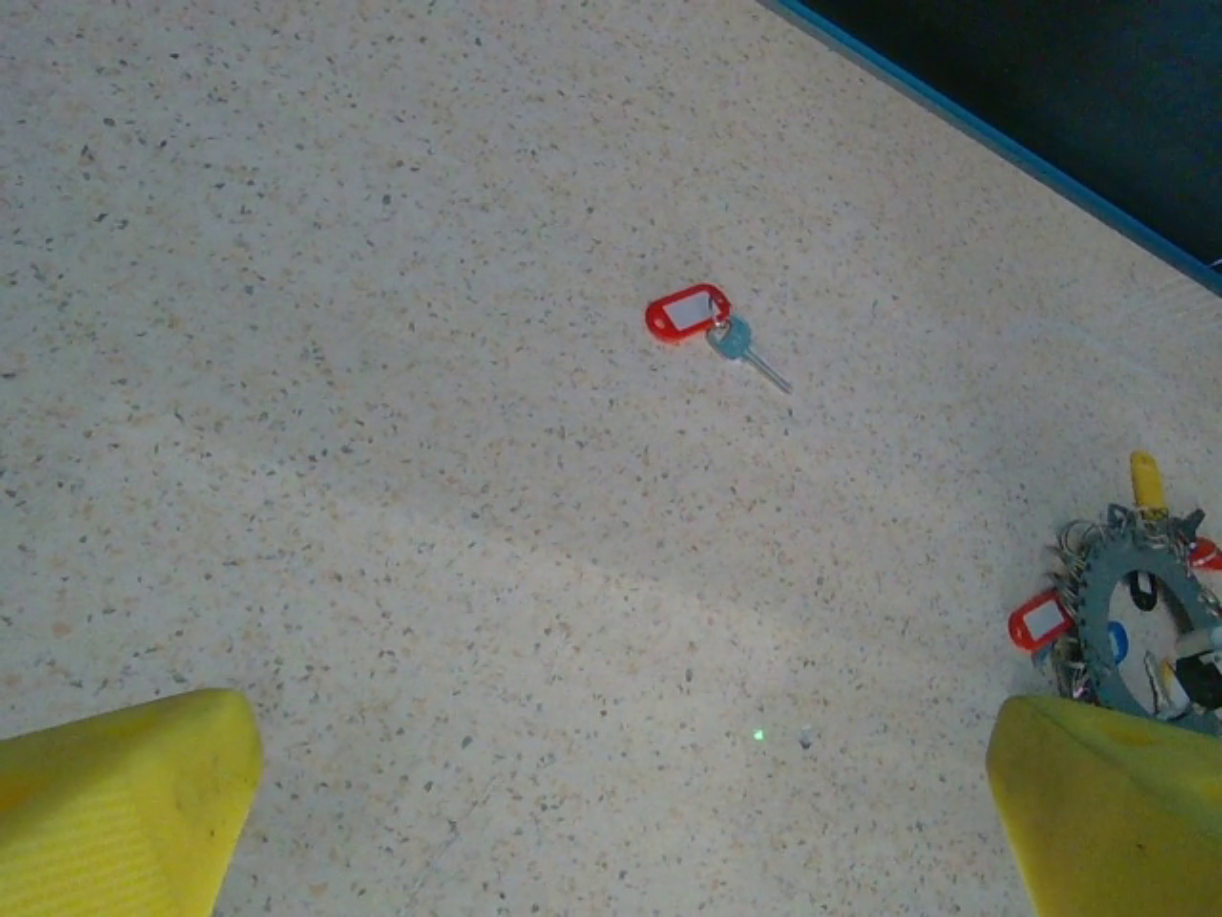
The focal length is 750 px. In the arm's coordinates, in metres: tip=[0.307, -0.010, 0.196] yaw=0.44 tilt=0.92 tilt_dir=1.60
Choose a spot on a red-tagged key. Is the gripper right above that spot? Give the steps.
Red-tagged key: pixel (680, 316)
Going straight down, the gripper lands at: (371, 723)
Offset right in the picture ≈ 0.121 m
Offset up in the picture ≈ 0.184 m
Picture right, in the arm's axes = (cos(yaw), sin(yaw)) = (cos(0.44), sin(0.44)) = (0.905, 0.426)
Picture up, in the arm's axes = (-sin(yaw), cos(yaw)) = (-0.426, 0.905)
Move = offset right × picture right + offset up × picture up = 0.121 × (0.905, 0.426) + 0.184 × (-0.426, 0.905) = (0.031, 0.218) m
Goal = tip + move = (0.307, -0.010) + (0.031, 0.218) = (0.338, 0.208) m
Length of the move = √(0.031² + 0.218²) = 0.220 m
Lined up (within 0.02 m)? 0.220 ≥ 0.02, so no
